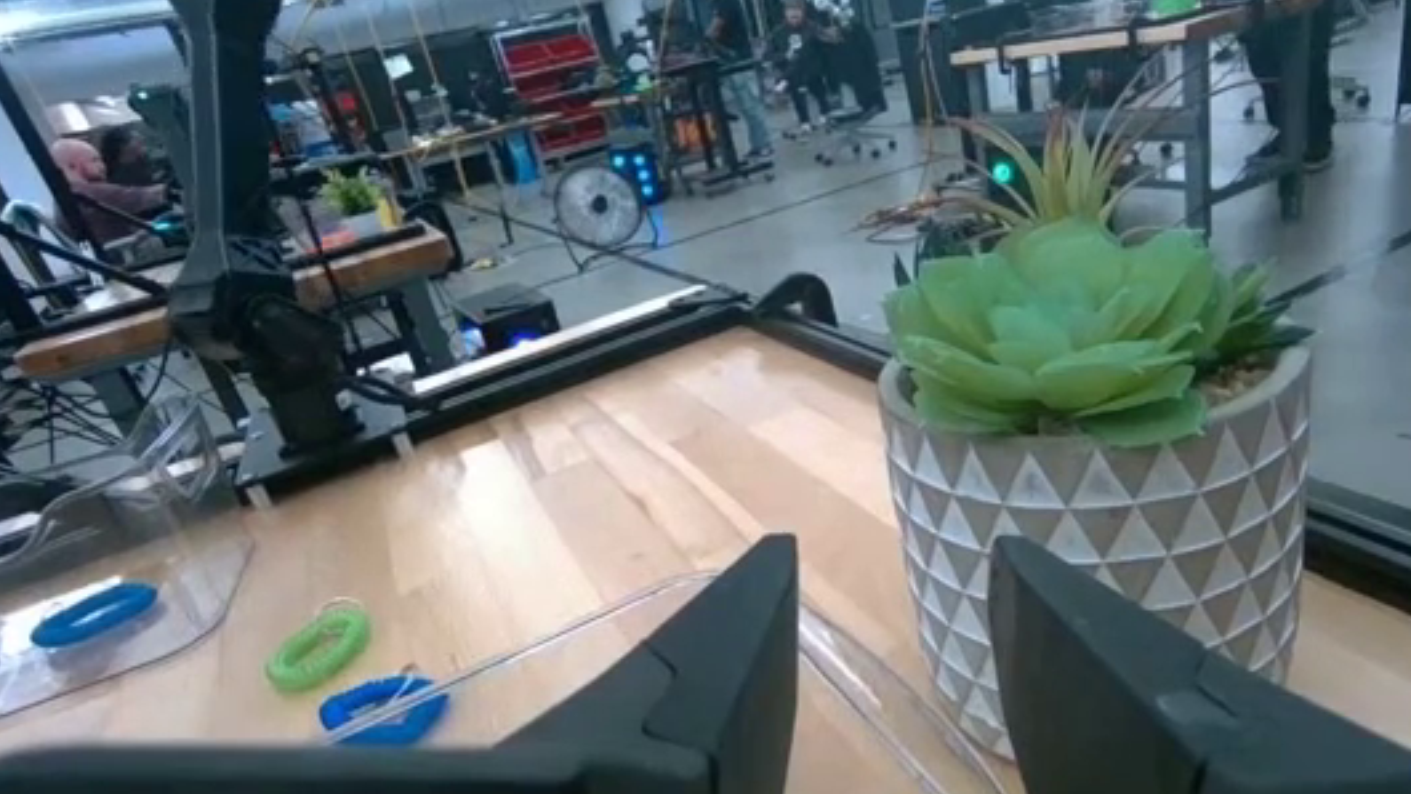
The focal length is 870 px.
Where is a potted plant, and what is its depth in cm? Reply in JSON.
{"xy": [1092, 385], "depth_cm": 21.1}
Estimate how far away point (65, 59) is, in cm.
319.5
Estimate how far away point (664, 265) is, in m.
3.570
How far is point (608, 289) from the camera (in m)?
3.409
